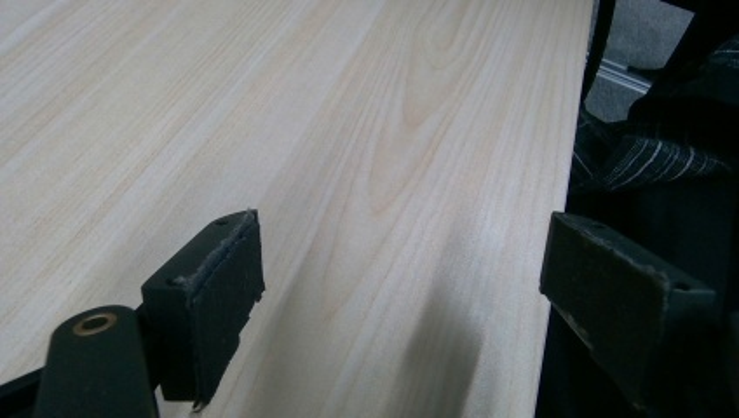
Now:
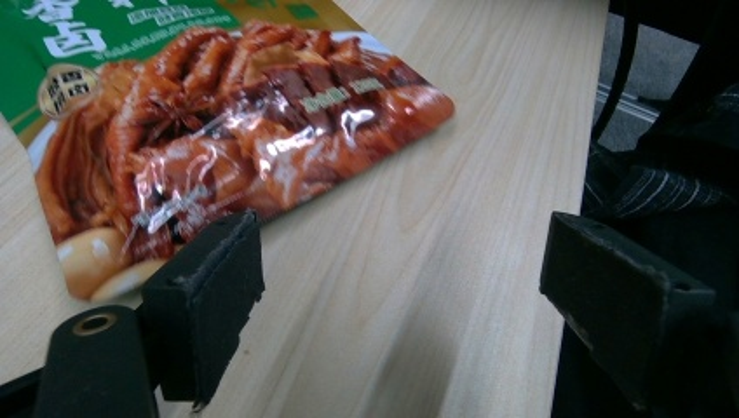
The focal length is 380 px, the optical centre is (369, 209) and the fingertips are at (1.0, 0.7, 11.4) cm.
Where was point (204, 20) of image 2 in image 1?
out of view
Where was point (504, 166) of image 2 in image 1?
[486, 139]
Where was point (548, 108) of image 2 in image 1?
[533, 75]
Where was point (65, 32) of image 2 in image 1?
out of view
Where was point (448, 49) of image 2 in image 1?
[426, 12]
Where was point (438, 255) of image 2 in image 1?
[413, 238]
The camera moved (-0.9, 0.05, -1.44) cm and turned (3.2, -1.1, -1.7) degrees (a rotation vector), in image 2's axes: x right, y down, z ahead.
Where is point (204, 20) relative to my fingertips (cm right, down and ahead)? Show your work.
Same point in image 1: out of view, so can't triangulate
Depth ≈ 17.8 cm
Right of the camera = (x - centre x) · depth / focal length = (204 - 369) · 17.8 / 380 = -7.7 cm
Down from the camera = (y - centre y) · depth / focal length = (20 - 209) · 17.8 / 380 = -8.9 cm
Offset = (right, down, depth) - fingertips = (-7.7, -8.9, 17.8) - (1.0, 0.7, 11.4) = (-8.7, -9.6, 6.4) cm
Between the fingers? no
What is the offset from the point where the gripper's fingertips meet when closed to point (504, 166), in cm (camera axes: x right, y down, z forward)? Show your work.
Same point in image 1: (486, 139)
Lens distortion: small
With the camera's turn undone = (486, 139) rotated by (-3.2, 1.1, 1.7) degrees = (495, 164)
Parallax in x = 495 - 504 = -9 px, too small to triangulate
Depth ≈ 17.7 cm
Right of the camera = (x - centre x) · depth / focal length = (504 - 369) · 17.7 / 380 = 6.3 cm
Down from the camera = (y - centre y) · depth / focal length = (166 - 209) · 17.7 / 380 = -2.0 cm
Offset = (right, down, depth) - fingertips = (6.3, -2.0, 17.7) - (1.0, 0.7, 11.4) = (5.3, -2.7, 6.3) cm
Between the fingers? no
